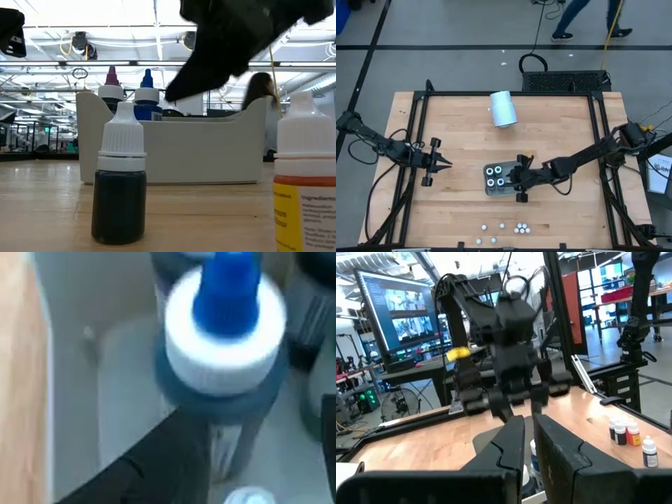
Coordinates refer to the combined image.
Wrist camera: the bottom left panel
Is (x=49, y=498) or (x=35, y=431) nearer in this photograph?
(x=49, y=498)

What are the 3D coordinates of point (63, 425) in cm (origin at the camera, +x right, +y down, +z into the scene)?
(-3.1, 1.4, 15.6)

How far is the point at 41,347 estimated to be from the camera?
221mm

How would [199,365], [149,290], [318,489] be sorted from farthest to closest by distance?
[149,290] → [318,489] → [199,365]

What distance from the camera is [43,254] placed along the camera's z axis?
0.498 feet

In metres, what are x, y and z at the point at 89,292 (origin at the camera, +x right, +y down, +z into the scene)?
(-0.028, -0.031, 0.181)

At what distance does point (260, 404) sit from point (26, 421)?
0.381 feet

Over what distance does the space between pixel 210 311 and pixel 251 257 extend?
0.015m

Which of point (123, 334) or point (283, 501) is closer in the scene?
point (283, 501)

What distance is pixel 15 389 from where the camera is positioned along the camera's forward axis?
0.213 m

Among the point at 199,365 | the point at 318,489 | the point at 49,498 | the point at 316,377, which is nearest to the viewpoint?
the point at 199,365

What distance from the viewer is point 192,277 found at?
0.111 m

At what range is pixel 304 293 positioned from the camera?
159 millimetres

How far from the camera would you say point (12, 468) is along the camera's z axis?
0.655ft

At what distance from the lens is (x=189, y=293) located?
0.110 m

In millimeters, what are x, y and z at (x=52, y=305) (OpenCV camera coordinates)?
(-36, -23, 159)

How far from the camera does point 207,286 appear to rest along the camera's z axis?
3.79 inches

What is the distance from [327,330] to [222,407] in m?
0.068

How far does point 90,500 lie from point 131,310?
6.24 inches

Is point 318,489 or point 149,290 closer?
point 318,489

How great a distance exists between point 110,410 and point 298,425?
0.249 feet

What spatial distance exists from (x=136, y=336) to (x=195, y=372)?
11.0cm

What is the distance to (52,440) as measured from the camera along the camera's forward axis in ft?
0.477
